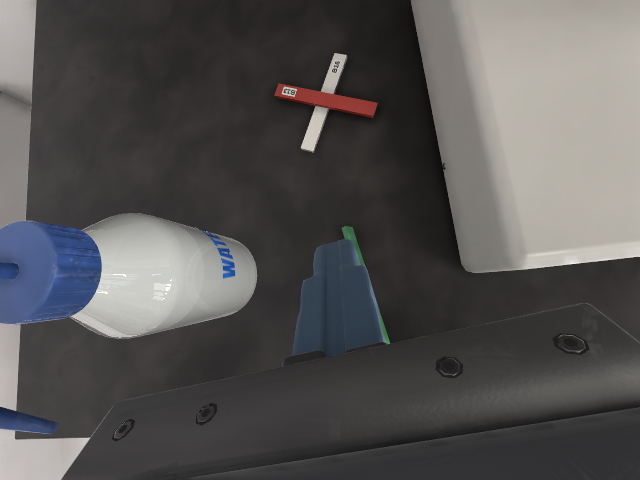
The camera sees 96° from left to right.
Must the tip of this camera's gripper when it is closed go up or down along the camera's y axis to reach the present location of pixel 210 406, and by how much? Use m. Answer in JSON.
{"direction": "down", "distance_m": 0.026}

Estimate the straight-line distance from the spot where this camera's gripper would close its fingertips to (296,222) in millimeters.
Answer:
123

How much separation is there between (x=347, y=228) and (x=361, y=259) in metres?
0.027

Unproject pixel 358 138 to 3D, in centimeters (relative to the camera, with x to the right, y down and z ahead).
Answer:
(3.6, -9.4, 26.8)

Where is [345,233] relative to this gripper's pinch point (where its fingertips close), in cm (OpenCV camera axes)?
(1.0, -1.5, 7.0)

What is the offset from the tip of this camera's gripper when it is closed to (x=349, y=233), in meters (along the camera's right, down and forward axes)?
(0.013, -0.015, 0.071)

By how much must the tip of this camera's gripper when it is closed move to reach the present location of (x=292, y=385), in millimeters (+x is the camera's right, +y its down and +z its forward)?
(-15, 21, -91)

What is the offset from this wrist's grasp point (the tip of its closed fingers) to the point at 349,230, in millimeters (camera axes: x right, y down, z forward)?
(14, -17, 73)

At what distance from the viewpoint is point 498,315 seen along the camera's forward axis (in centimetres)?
22.6

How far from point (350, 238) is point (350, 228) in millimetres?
10

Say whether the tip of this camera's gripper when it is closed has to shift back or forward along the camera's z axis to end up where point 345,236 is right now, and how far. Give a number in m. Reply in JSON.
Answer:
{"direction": "forward", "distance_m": 0.070}

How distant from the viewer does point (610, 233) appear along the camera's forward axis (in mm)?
133

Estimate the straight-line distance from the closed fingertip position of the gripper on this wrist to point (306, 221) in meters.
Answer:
0.120

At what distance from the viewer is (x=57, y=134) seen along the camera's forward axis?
341mm

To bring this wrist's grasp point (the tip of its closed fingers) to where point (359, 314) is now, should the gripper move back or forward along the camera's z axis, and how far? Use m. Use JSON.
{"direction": "back", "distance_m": 0.060}

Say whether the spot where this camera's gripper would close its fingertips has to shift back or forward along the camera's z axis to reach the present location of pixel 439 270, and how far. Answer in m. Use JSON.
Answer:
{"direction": "forward", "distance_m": 0.087}

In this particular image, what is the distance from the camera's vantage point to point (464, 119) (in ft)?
0.568

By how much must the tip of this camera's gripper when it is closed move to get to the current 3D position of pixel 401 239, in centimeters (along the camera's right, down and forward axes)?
(6.0, -1.0, 9.6)

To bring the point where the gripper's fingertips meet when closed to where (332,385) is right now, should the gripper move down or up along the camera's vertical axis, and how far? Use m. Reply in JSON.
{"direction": "down", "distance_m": 0.020}
